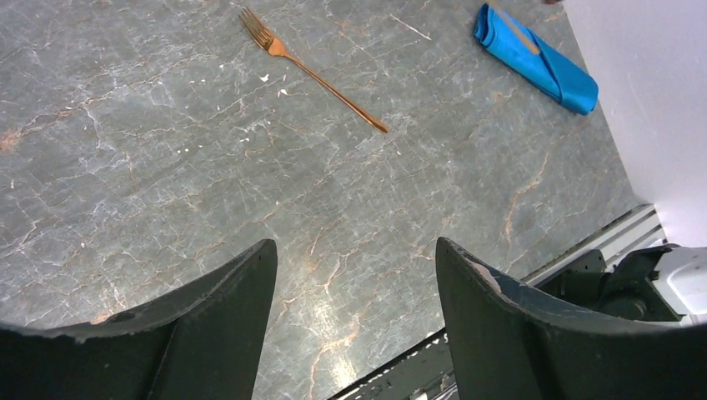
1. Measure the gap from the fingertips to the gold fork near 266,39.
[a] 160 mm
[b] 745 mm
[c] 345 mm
c
